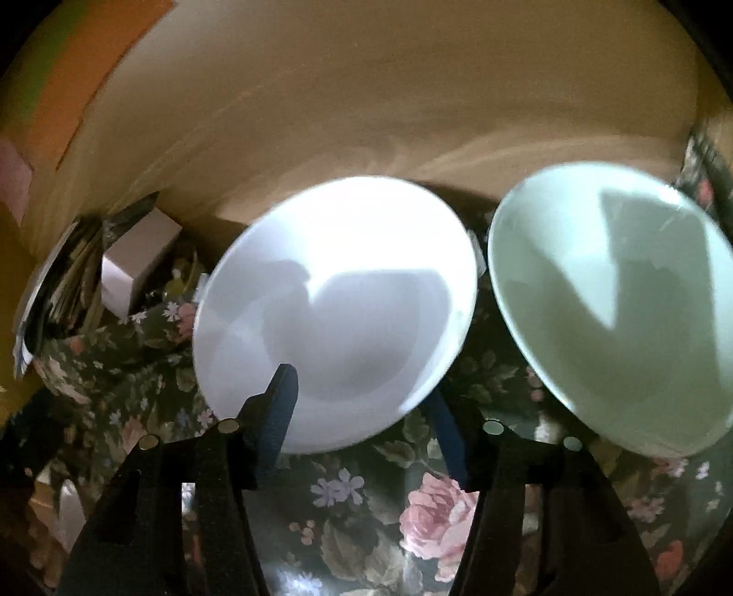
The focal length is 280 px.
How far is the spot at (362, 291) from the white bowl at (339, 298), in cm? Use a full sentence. Taking depth into account, the spot at (362, 291) and the white bowl at (339, 298) are 1.5 cm apart.
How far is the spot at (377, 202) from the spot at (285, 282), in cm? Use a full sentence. Taking depth into account, the spot at (377, 202) and the spot at (285, 282) are 7.5 cm apart.
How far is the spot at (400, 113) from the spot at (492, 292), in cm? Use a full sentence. Taking depth into account, the spot at (400, 113) and the spot at (492, 292) are 10.9 cm apart.
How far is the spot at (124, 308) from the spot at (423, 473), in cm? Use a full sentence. Taking depth into account, the spot at (124, 308) and the spot at (423, 473) are 23.4 cm apart.
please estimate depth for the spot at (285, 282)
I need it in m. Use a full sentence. The spot at (285, 282) appears at a camera distance of 0.174 m.
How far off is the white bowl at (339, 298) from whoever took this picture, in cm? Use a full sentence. The white bowl at (339, 298) appears at a camera distance of 16.7 cm.
